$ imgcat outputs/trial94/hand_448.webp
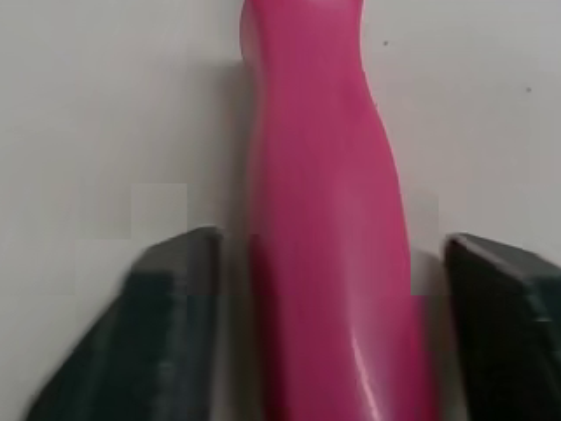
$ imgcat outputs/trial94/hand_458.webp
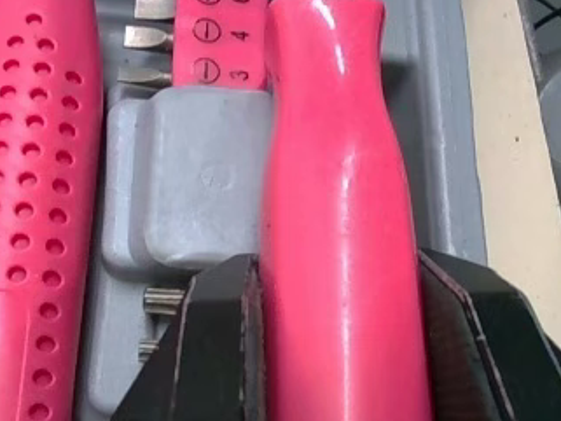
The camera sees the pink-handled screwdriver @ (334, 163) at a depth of 8.8 centimetres.
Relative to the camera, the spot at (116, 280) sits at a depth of 10.5 centimetres.
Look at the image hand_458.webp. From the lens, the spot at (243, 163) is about 10.5 centimetres away.
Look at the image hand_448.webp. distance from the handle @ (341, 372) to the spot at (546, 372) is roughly 2.3 centimetres
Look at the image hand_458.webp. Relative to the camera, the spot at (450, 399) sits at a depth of 7.1 centimetres.
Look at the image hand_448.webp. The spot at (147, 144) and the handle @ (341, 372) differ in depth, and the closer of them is the handle @ (341, 372).
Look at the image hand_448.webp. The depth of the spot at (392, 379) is 7.8 centimetres.
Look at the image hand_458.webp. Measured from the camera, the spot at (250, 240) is 9.9 centimetres away.
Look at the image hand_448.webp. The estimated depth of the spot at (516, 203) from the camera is 10.5 centimetres.
